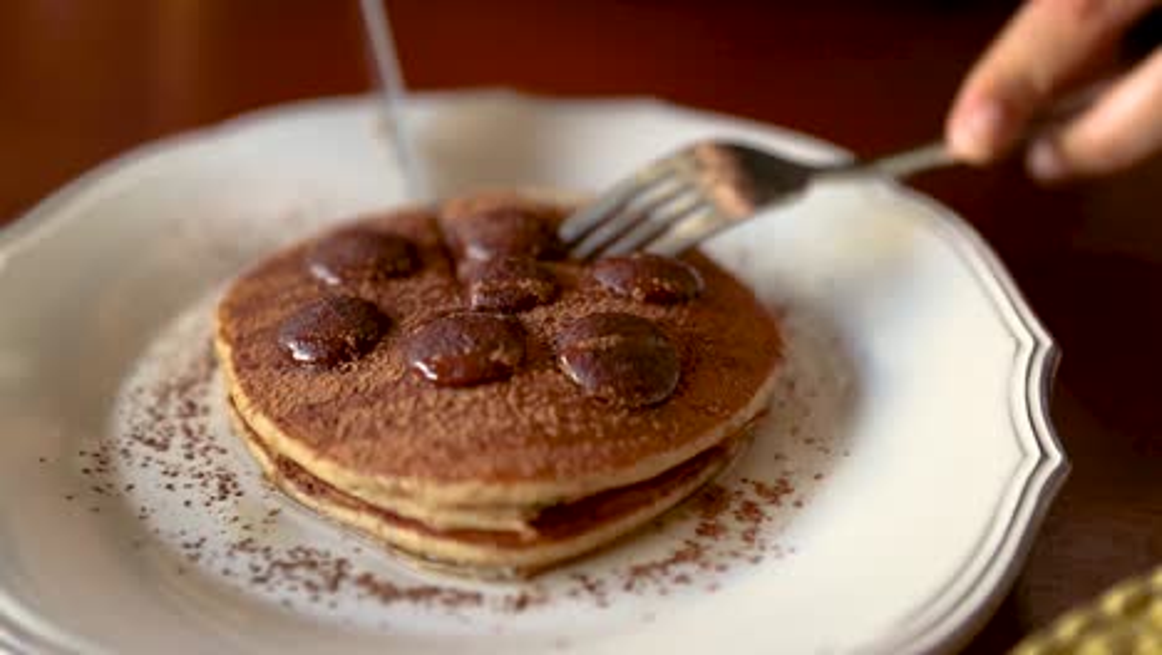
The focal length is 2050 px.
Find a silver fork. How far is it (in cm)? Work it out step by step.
Location: (738, 189)
Edges: (559, 234), (1106, 85)
Size in the image = √((1106 - 559)² + (234 - 85)²) = 567 px
True size ≈ 14.2 cm
Distance from the camera = focal length × true size / size in the image = 2050 × 14.2 / 567 = 51.3 cm
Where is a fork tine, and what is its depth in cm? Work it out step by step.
Location: (617, 199)
Edges: (562, 236), (684, 152)
Size in the image = √((684 - 562)² + (236 - 152)²) = 148 px
True size ≈ 3.7 cm
Distance from the camera = focal length × true size / size in the image = 2050 × 3.7 / 148 = 51.2 cm
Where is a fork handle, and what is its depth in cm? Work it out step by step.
Location: (942, 152)
Edges: (837, 172), (1108, 85)
Size in the image = √((1108 - 837)² + (172 - 85)²) = 285 px
True size ≈ 7.1 cm
Distance from the camera = focal length × true size / size in the image = 2050 × 7.1 / 285 = 51.1 cm
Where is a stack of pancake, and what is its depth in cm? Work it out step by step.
Location: (490, 383)
Edges: (222, 363), (768, 393)
Size in the image = √((768 - 222)² + (393 - 363)²) = 547 px
True size ≈ 11.9 cm
Distance from the camera = focal length × true size / size in the image = 2050 × 11.9 / 547 = 44.6 cm
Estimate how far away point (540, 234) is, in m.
0.497
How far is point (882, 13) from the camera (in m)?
0.682
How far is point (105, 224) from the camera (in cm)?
53.6
